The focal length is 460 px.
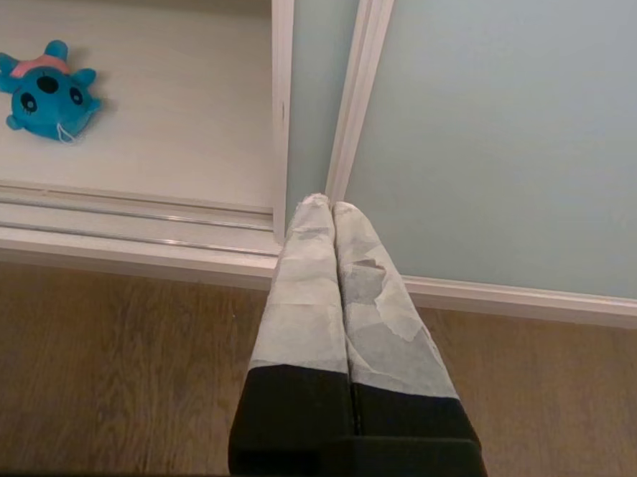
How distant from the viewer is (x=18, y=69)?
68.4 centimetres

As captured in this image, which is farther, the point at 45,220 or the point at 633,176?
the point at 45,220

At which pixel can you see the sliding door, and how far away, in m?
[543,122], 0.383 m

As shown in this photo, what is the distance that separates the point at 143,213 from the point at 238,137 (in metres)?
0.20

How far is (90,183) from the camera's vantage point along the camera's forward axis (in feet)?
2.25

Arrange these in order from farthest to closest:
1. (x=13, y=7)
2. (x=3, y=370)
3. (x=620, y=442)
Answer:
(x=13, y=7), (x=620, y=442), (x=3, y=370)

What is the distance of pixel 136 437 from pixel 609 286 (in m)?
0.67

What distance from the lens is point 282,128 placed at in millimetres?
443

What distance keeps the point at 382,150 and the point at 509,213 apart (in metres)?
0.17

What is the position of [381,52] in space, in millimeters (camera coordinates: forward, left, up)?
(322, -43, 129)

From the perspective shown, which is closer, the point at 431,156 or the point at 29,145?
the point at 431,156

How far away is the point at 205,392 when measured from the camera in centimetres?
64.5

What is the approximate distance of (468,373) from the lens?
0.70 meters

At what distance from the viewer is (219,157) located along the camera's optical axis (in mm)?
727

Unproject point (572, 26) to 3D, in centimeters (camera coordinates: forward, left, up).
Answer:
(30.6, -16.1, 13.6)

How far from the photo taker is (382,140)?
1.335 ft

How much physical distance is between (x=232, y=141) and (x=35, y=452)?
0.53 metres

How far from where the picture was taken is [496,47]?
12.62 inches
